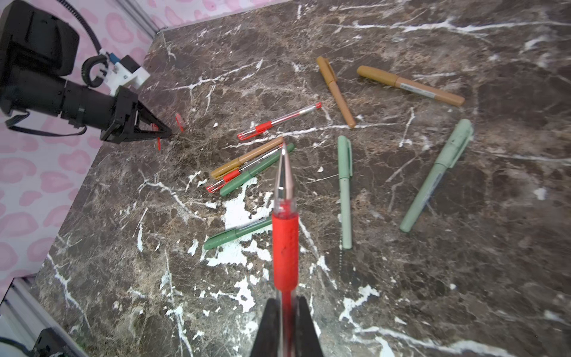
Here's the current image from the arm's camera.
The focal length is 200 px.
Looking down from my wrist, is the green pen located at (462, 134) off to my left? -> no
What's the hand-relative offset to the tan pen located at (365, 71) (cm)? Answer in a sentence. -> The three-part move needed to put the fingertips on the tan pen located at (365, 71) is 12.4cm right, 8.7cm up and 26.4cm forward.
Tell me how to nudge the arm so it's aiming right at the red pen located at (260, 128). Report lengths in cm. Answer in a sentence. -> Pointing the fingers straight at the red pen located at (260, 128) calls for a shift of 3.5cm left and 0.6cm up.
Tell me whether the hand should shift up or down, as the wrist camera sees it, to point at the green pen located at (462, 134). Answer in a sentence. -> Seen from the hand camera, aiming at the green pen located at (462, 134) calls for a shift up.
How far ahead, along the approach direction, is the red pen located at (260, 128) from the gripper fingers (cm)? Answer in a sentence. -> In the pointing direction, the distance still to close between the jaws and the red pen located at (260, 128) is 27.7cm.
